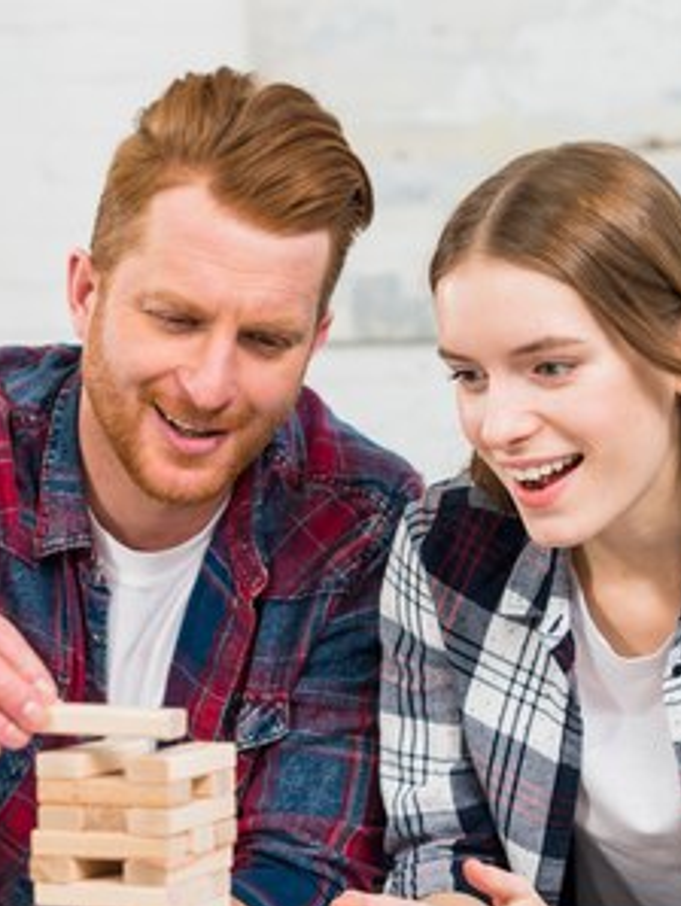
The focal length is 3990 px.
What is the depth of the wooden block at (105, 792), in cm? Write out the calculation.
Edges: (37, 791), (193, 793)
True size ≈ 7.1 cm
Size in pixels = sqrt((193 - 37)^2 + (793 - 791)^2) = 156 px
Depth = focal length * true size / size in pixels = 3990 * 7.1 / 156 = 181.6 cm
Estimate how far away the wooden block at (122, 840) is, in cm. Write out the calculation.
Edges: (34, 848), (235, 836)
True size ≈ 9.1 cm
Size in pixels = sqrt((235 - 34)^2 + (848 - 836)^2) = 201 px
Depth = focal length * true size / size in pixels = 3990 * 9.1 / 201 = 180.6 cm
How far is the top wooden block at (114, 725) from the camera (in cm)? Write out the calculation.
Edges: (46, 719), (187, 726)
True size ≈ 6.4 cm
Size in pixels = sqrt((187 - 46)^2 + (726 - 719)^2) = 141 px
Depth = focal length * true size / size in pixels = 3990 * 6.4 / 141 = 181.1 cm
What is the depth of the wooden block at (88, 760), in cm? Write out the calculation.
Edges: (35, 770), (155, 747)
True size ≈ 5.6 cm
Size in pixels = sqrt((155 - 35)^2 + (770 - 747)^2) = 122 px
Depth = focal length * true size / size in pixels = 3990 * 5.6 / 122 = 183.1 cm
